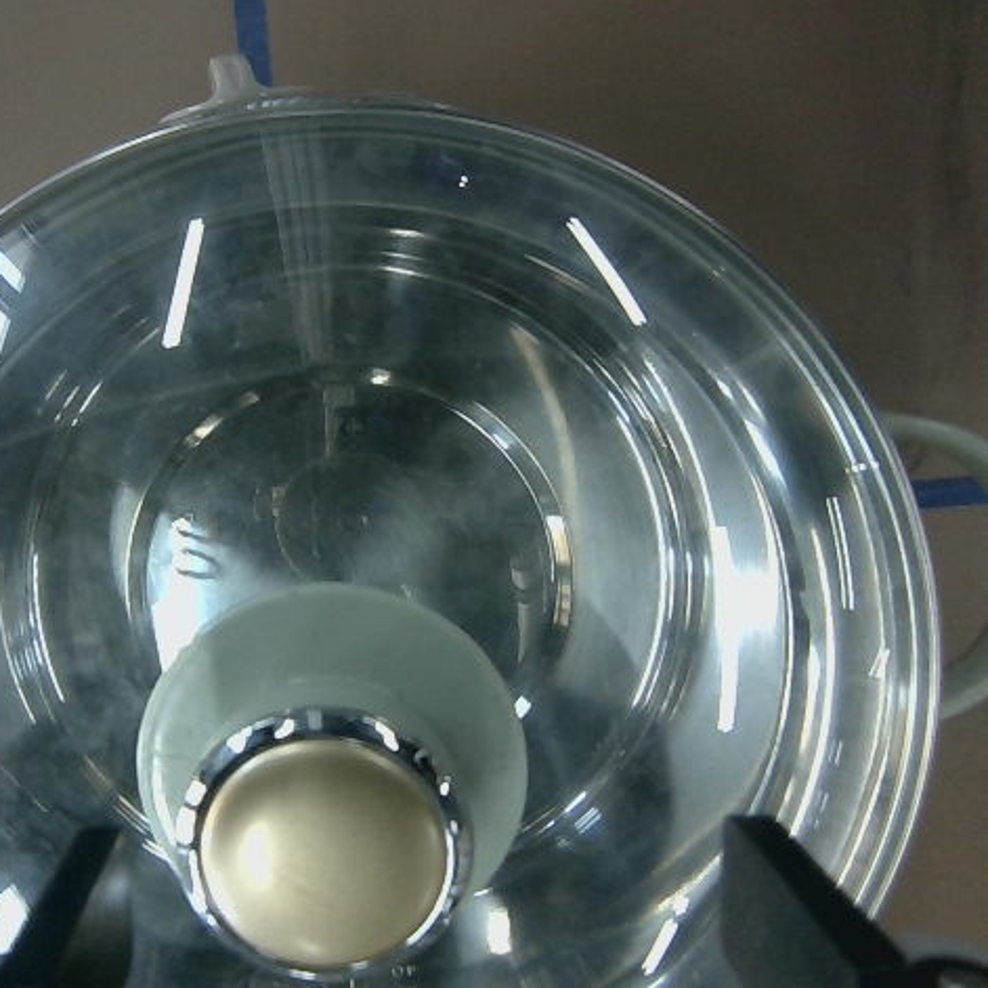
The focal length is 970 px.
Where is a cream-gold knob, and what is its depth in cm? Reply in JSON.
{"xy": [328, 861], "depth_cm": 13.8}
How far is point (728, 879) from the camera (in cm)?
13.7
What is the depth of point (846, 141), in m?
0.310
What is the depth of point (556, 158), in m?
0.185
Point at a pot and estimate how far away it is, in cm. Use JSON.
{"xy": [351, 504], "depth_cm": 28.1}
